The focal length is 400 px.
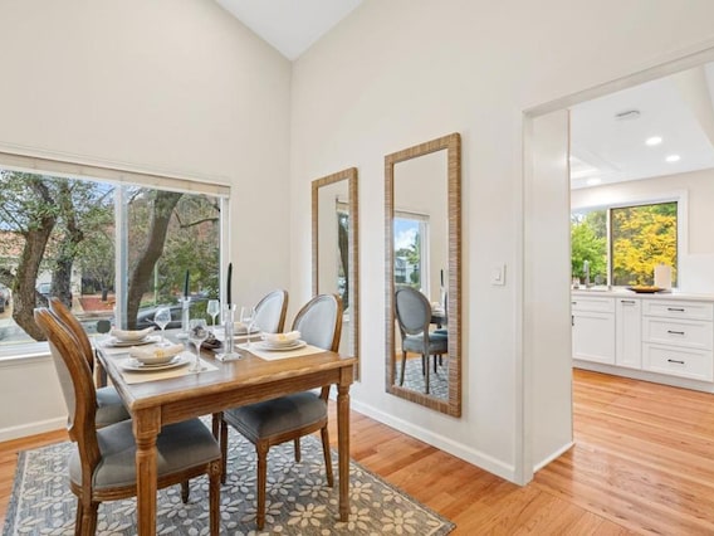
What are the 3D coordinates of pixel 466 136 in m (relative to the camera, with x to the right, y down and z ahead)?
(0.66, -0.79, 2.38)

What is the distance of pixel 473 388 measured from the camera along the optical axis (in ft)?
7.75

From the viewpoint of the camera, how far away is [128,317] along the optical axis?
3.25 m

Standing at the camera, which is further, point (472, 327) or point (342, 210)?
point (342, 210)

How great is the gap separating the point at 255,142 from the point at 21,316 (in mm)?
2317

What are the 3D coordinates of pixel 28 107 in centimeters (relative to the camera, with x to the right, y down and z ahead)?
(-224, -109, 271)

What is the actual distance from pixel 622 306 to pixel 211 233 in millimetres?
4205

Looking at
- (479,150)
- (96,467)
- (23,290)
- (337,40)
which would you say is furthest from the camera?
(337,40)

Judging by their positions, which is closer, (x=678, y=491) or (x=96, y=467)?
(x=96, y=467)

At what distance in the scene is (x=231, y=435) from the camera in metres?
2.75

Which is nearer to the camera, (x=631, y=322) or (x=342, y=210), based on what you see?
(x=342, y=210)

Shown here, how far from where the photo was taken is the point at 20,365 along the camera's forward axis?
2.76 m

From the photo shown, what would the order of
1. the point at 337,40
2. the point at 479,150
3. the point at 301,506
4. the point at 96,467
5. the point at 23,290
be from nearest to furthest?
1. the point at 96,467
2. the point at 301,506
3. the point at 479,150
4. the point at 23,290
5. the point at 337,40

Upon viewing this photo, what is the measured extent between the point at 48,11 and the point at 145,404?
3.05m

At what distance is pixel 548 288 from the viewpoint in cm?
237

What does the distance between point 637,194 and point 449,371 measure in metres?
3.82

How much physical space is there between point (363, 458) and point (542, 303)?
4.67 feet

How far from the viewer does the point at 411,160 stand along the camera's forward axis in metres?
2.72

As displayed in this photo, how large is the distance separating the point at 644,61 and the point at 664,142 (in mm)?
2234

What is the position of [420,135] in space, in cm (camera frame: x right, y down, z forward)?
(43, -90, 267)

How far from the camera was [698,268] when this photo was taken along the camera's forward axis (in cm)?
415

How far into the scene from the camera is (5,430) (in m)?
2.68

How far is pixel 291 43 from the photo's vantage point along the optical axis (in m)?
3.80
